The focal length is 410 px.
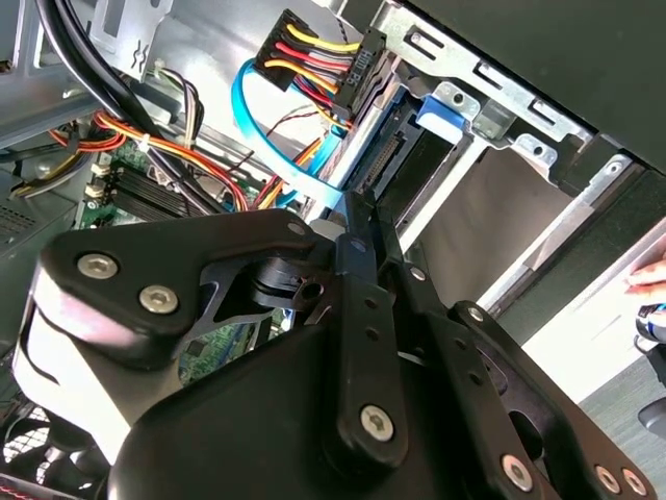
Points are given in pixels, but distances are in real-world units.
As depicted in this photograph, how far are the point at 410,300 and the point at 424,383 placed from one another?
0.092 ft

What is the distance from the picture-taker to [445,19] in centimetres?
11.6

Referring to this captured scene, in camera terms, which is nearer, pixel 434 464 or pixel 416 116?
pixel 434 464

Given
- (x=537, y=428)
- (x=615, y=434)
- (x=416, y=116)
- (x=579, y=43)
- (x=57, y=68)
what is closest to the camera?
(x=537, y=428)

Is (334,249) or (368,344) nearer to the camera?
(368,344)

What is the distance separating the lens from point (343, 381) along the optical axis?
70 millimetres

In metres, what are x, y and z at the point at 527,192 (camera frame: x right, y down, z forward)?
(0.100, -0.029, 0.211)

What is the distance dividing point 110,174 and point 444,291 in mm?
253

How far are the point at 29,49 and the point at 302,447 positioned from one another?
0.727ft

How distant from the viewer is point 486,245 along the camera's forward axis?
23.4cm

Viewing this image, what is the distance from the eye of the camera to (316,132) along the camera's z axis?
12.17 inches

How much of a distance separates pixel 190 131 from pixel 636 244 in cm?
23.0

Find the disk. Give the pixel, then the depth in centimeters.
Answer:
(387,156), 16.1 centimeters

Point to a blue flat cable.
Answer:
[261,136]

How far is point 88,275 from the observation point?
7.0 cm

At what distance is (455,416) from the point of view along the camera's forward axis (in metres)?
0.076

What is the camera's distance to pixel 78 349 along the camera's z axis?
6.9cm

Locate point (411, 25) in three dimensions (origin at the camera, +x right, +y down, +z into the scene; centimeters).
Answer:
(2.4, -6.6, 12.2)

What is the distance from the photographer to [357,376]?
0.072 meters
